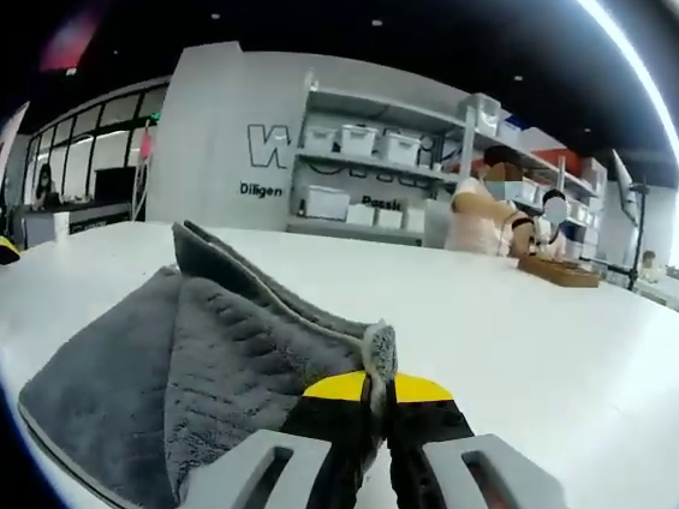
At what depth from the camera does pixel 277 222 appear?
2579 mm

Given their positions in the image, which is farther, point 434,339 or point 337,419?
point 434,339

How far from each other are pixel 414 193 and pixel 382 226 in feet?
2.336

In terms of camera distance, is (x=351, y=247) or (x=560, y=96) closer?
(x=351, y=247)

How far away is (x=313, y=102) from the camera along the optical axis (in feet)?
6.773

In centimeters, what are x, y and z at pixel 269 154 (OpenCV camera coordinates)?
(-74.0, -102.5, 242.0)

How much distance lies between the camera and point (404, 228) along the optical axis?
2.394 meters

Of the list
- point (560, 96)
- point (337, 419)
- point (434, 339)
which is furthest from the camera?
point (560, 96)

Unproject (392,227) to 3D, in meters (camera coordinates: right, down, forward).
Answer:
(0.494, -0.255, 2.346)

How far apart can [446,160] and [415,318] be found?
9.242 feet

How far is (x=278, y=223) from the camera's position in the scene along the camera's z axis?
2.581m

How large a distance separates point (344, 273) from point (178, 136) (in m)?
2.699

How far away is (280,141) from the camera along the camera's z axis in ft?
7.890

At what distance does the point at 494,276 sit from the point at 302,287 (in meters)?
0.572

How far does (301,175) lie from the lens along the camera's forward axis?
8.197 feet

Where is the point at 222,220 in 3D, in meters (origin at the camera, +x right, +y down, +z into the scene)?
(-1.241, -0.358, 2.482)

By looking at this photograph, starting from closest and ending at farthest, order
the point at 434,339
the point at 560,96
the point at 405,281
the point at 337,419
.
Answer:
the point at 337,419 → the point at 434,339 → the point at 405,281 → the point at 560,96

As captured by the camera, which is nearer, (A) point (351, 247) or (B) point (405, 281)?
(B) point (405, 281)

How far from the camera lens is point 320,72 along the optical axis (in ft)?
7.431

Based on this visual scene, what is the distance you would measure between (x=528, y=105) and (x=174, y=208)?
15.116 feet

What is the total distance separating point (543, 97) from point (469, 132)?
1679 mm

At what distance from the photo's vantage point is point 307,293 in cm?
39.5

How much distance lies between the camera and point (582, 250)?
2801mm
